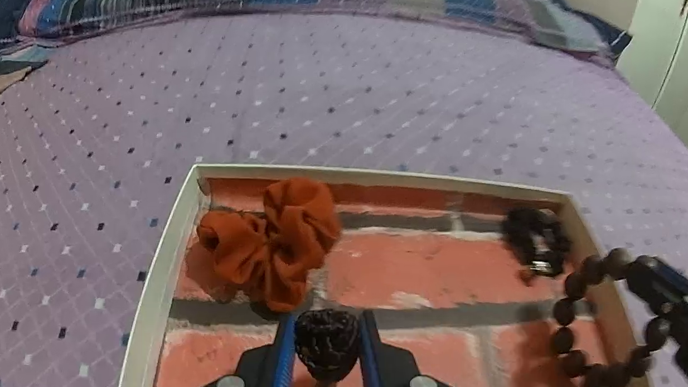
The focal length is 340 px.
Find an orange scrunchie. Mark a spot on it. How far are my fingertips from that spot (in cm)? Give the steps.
Where the fingertips would meet: at (323, 319), depth ~ 13.1 cm
Orange scrunchie: at (266, 255), depth ~ 18.8 cm
Ahead = object depth - fingertip depth = 18.8 - 13.1 = 5.7 cm
Right of the fingertips ~ -3.2 cm
Down from the fingertips ~ -2.1 cm
Total distance = sqrt(ahead**2 + right**2 + down**2) = sqrt(5.7**2 + (-3.2)**2 + (-2.1)**2) = 6.9 cm
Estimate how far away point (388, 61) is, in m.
0.481
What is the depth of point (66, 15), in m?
0.559
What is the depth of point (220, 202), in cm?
25.7
